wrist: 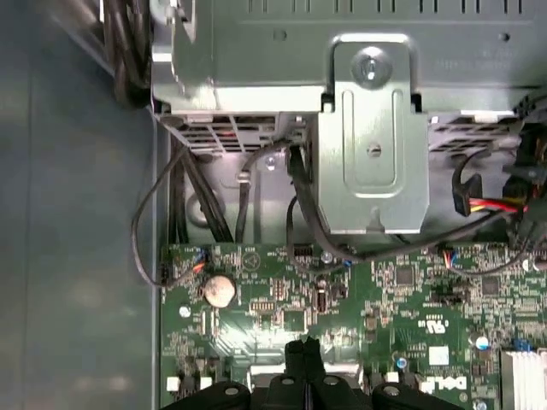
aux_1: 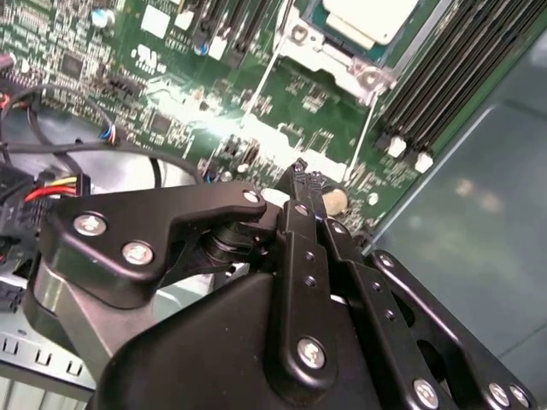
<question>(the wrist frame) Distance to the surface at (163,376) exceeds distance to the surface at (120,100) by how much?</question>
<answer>about 5.9 cm</answer>
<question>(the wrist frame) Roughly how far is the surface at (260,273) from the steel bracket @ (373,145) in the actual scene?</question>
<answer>about 11.8 cm</answer>
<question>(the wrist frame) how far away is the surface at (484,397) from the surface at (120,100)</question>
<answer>about 28.5 cm</answer>
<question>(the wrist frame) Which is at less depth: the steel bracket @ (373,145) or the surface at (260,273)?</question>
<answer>the steel bracket @ (373,145)</answer>
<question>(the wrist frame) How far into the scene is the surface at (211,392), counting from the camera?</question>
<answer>about 10.7 cm</answer>
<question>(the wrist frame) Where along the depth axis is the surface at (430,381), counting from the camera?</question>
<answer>about 22.3 cm</answer>
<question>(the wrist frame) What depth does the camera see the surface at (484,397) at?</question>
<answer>about 22.3 cm</answer>
